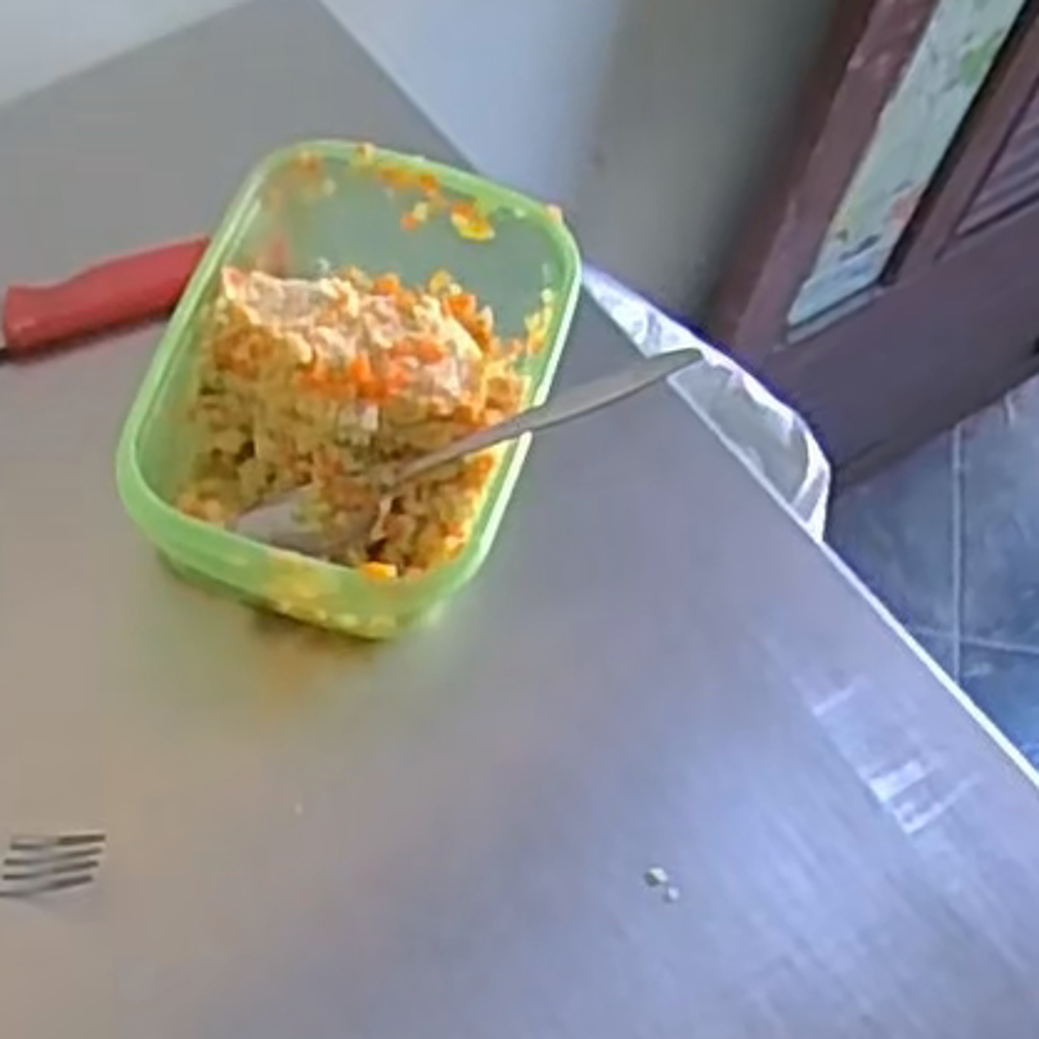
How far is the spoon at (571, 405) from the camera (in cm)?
56.0
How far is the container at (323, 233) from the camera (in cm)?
59.0
